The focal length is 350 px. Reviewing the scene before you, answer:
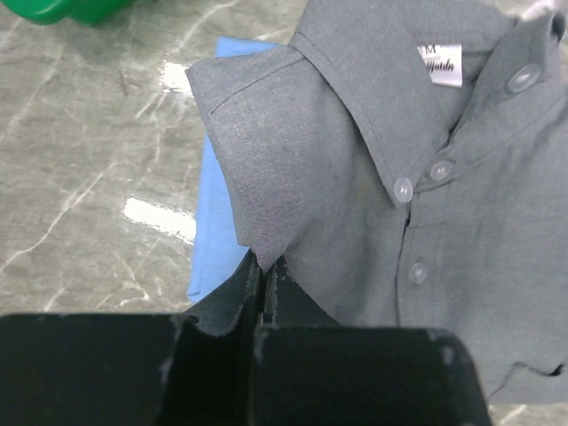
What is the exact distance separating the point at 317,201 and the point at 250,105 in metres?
0.046

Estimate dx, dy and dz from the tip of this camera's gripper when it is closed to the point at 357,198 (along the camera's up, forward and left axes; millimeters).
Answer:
(26, 16, -41)

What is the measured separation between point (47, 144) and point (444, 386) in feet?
0.984

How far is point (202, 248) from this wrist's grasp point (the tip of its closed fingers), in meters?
0.132

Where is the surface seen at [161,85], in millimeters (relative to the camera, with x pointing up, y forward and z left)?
(94, 251, 88)

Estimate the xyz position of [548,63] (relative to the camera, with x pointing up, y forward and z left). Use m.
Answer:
(0.074, 0.167, -0.129)

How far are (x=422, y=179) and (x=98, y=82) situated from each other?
0.230 meters

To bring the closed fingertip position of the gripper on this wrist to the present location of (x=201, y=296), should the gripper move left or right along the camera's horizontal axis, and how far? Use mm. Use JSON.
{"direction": "left", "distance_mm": 56}

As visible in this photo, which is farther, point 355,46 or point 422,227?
point 422,227

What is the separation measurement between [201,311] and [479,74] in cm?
18.7

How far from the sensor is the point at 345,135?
0.148 m

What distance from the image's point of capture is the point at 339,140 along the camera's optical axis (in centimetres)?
14.6

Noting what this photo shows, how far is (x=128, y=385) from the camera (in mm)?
30

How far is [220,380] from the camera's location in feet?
0.181

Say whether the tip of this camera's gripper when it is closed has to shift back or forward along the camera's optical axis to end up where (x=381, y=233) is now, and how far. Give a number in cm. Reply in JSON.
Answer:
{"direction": "forward", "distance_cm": 2.9}

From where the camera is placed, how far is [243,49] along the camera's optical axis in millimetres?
247

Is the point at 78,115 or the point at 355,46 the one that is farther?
the point at 78,115

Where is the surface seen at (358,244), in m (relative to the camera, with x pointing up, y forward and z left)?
(-0.015, 0.174, -0.038)

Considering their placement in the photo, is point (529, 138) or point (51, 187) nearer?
point (529, 138)

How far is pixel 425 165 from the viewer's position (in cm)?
17.3

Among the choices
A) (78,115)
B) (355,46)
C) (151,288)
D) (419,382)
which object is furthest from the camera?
(151,288)

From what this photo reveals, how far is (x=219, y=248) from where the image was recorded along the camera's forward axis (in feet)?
0.872

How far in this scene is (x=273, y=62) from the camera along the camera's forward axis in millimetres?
136

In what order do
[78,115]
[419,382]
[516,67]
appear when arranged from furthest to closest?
1. [78,115]
2. [516,67]
3. [419,382]

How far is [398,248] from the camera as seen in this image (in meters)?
0.187

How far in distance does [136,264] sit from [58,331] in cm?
26.0

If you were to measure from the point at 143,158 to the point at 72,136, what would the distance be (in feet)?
0.175
